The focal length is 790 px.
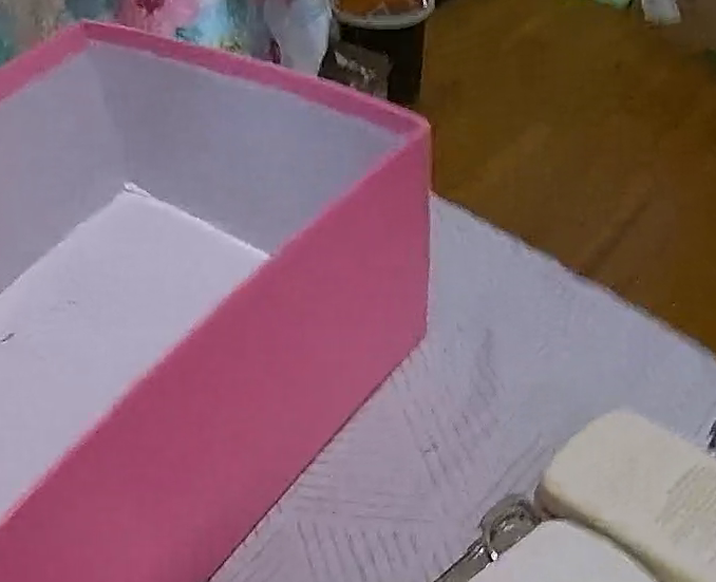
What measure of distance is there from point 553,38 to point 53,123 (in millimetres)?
1909

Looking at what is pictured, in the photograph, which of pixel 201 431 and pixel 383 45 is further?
pixel 383 45

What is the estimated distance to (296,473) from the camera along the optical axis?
28.8 centimetres

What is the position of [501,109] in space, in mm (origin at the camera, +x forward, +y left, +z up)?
(1786, -324, 431)

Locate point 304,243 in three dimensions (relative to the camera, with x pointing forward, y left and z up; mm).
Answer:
(232, 16, 14)

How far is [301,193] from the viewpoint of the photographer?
0.333 metres

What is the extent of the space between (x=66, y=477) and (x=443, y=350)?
189 millimetres

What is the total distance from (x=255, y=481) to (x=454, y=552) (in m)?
0.077

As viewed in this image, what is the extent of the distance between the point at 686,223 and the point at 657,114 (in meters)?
0.410

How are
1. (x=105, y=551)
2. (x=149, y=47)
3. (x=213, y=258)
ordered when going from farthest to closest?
(x=213, y=258), (x=149, y=47), (x=105, y=551)

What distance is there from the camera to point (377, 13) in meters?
1.598

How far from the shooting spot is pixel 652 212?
4.956ft

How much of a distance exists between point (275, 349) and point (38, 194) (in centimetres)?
20.5

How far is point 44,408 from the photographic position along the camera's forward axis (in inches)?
12.92

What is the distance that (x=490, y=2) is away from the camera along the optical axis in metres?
2.220

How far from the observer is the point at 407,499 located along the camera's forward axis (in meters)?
0.288

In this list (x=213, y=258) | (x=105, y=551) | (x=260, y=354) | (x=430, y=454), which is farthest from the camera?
(x=213, y=258)

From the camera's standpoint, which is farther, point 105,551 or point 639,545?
point 639,545

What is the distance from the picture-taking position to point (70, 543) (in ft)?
0.629

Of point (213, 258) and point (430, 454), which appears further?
point (213, 258)

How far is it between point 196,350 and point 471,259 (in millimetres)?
191

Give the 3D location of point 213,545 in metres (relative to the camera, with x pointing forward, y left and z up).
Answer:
(0.257, 0.050, -0.086)

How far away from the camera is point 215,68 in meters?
0.317
